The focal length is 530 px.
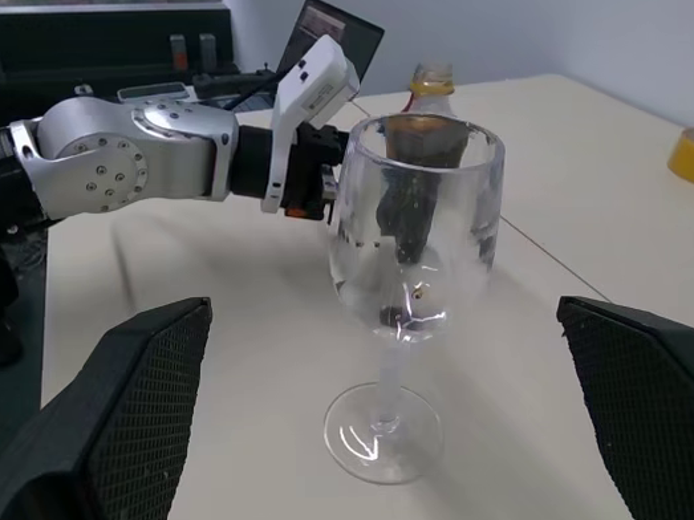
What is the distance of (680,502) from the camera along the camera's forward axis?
70 mm

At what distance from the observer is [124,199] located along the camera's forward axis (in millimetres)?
320

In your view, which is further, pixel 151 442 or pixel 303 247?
pixel 303 247

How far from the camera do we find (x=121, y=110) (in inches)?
12.38

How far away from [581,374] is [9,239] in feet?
1.094

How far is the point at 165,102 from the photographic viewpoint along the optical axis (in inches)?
12.99

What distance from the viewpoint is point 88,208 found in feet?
1.031

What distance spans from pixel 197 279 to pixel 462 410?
0.219 m

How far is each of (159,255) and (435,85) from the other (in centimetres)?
25.5

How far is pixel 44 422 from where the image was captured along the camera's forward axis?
5.9 centimetres

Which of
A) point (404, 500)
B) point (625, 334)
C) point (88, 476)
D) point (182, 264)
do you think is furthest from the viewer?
point (182, 264)

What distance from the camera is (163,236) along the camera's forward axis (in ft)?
1.480

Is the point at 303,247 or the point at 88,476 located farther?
the point at 303,247

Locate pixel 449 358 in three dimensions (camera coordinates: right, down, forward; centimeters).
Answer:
(6.7, 6.5, 34.5)

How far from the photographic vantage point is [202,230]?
462mm

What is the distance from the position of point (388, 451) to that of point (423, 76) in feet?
0.825

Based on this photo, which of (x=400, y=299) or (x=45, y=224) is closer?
(x=400, y=299)

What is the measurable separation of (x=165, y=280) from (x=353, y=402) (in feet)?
0.601

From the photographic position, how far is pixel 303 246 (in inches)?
17.49

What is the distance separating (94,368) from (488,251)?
0.170 metres

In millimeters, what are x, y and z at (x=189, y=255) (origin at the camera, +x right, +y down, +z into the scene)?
(-132, -4, 430)

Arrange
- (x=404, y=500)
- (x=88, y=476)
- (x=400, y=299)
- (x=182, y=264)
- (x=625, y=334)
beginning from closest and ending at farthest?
(x=88, y=476) < (x=625, y=334) < (x=400, y=299) < (x=404, y=500) < (x=182, y=264)

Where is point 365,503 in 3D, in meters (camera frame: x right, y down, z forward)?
(0.009, 0.124, 0.262)
